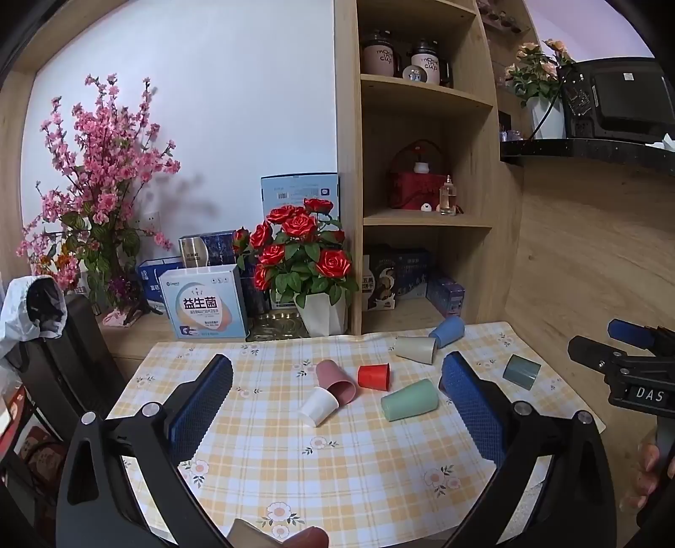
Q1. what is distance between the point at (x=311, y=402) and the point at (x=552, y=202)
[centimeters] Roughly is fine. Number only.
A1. 80

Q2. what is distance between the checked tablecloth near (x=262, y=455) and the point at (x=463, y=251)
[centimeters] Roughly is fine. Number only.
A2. 86

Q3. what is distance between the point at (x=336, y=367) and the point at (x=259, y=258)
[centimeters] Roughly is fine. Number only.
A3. 31

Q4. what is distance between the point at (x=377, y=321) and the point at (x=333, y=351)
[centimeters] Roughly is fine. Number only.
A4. 25

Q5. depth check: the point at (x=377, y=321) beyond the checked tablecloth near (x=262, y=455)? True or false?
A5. true

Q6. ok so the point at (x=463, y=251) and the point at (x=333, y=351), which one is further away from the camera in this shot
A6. point at (x=463, y=251)

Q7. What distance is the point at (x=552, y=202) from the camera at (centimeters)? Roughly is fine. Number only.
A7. 51

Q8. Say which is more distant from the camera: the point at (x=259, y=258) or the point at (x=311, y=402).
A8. point at (x=259, y=258)

